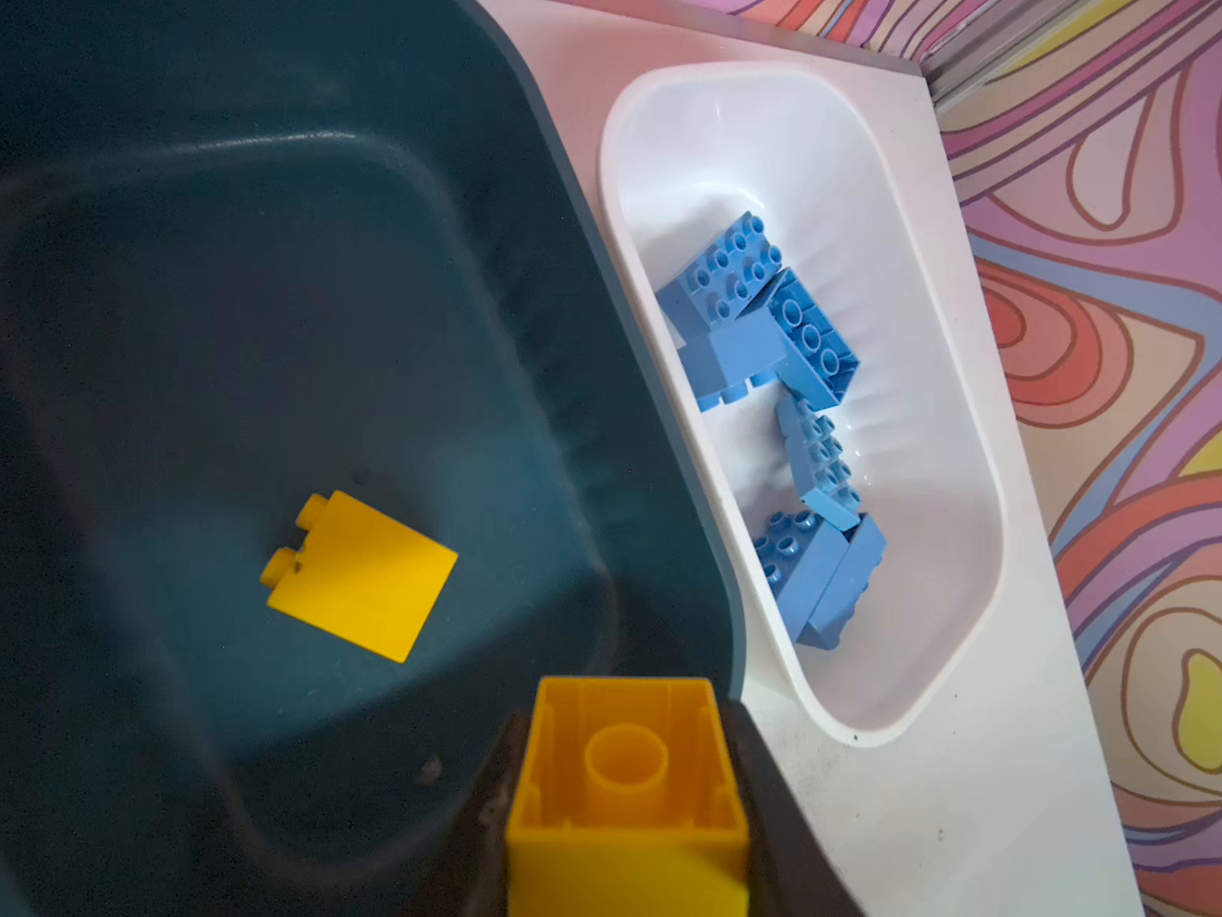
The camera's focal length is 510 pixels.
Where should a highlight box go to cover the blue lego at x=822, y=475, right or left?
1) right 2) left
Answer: 1
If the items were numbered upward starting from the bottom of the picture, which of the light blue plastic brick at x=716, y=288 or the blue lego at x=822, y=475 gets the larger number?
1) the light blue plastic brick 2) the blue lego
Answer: 1
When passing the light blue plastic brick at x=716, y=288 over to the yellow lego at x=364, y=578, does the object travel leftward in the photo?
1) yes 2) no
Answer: 1
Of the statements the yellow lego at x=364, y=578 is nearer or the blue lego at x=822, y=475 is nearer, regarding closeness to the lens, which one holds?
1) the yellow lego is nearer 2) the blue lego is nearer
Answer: 1
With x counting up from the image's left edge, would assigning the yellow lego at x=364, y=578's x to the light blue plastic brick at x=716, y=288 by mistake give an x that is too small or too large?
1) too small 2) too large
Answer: 1
